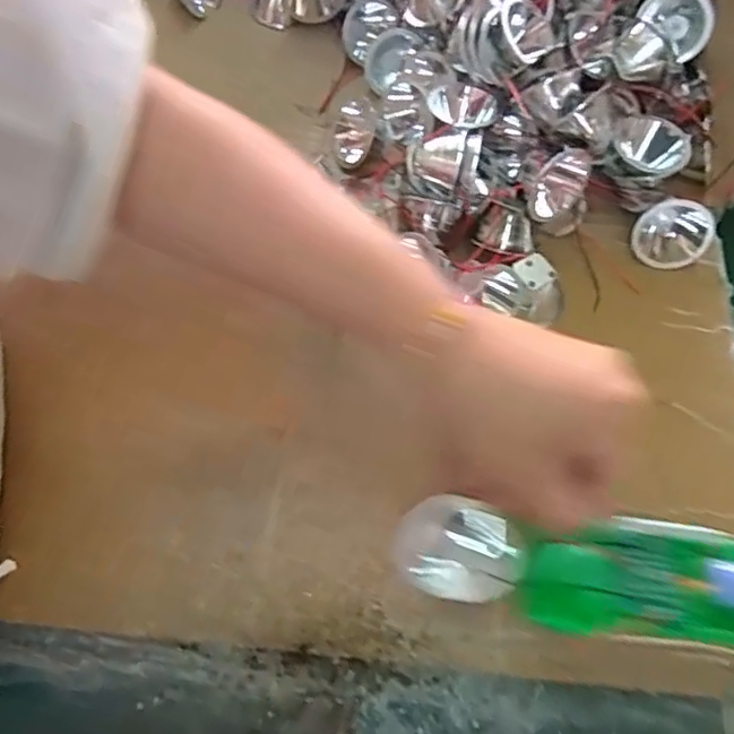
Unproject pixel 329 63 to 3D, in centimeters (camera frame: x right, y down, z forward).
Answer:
(-2.5, -20.8, 44.3)

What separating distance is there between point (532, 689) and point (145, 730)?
167 millimetres

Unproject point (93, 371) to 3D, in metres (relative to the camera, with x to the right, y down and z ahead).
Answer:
(-0.137, 0.001, 0.338)

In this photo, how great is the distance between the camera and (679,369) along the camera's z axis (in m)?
0.368

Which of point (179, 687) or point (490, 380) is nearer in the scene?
point (490, 380)

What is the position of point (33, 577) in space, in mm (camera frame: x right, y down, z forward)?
(-150, 93, 310)

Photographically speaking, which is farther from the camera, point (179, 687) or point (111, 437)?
point (111, 437)

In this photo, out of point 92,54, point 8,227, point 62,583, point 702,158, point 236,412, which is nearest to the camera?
point 92,54

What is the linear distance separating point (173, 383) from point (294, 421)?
0.065 meters

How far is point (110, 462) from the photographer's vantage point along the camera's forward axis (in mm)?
332

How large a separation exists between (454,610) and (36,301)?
9.82 inches

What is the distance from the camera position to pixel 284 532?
1.082 feet

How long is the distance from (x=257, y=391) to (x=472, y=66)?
223 mm

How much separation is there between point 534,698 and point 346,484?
12.4cm

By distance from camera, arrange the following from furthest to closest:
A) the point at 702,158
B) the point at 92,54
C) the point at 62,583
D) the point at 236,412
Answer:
the point at 702,158
the point at 236,412
the point at 62,583
the point at 92,54

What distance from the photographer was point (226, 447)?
343 mm

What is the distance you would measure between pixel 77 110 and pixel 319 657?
250 mm

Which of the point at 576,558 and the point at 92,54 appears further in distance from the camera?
the point at 576,558

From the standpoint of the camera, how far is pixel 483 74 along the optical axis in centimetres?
37.1

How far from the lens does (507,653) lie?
309 millimetres

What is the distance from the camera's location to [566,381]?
0.262 meters

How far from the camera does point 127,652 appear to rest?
30.6 centimetres

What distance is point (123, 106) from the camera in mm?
254
